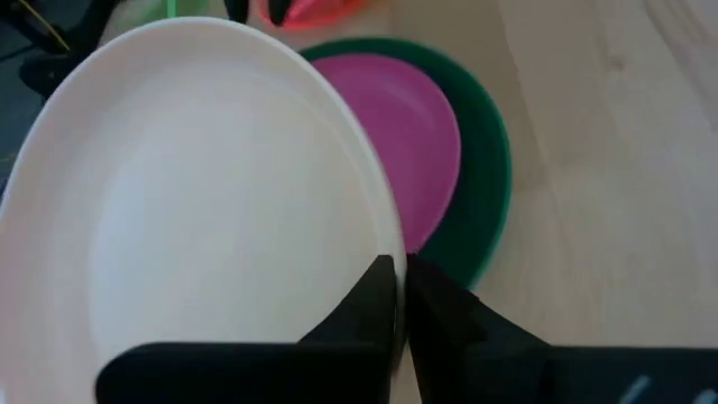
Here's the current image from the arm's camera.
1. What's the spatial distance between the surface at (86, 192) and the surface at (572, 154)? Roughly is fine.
0.27 m
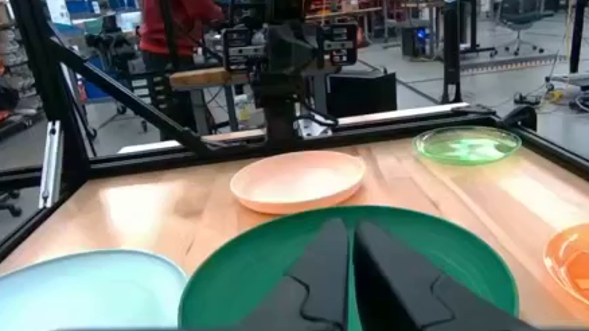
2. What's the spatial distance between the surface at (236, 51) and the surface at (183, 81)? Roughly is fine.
1.40 m
